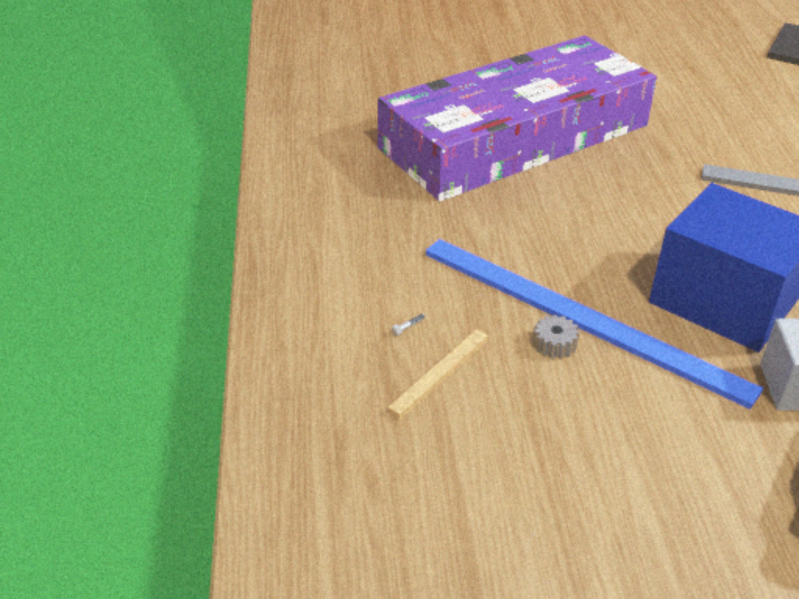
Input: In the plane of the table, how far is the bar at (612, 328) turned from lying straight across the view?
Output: about 38°
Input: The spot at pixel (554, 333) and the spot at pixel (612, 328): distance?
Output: about 3.7 centimeters
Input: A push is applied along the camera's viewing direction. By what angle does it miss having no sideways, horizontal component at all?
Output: about 49°
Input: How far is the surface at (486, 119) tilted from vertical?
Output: about 90°
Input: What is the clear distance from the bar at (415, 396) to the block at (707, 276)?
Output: about 11.4 centimeters
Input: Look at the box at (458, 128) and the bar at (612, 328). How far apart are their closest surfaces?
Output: about 5.1 centimeters
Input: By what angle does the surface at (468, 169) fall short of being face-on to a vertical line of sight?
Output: about 90°
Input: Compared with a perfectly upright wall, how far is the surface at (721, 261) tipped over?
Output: about 1°
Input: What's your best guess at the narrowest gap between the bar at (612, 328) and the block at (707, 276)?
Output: about 3.3 centimeters
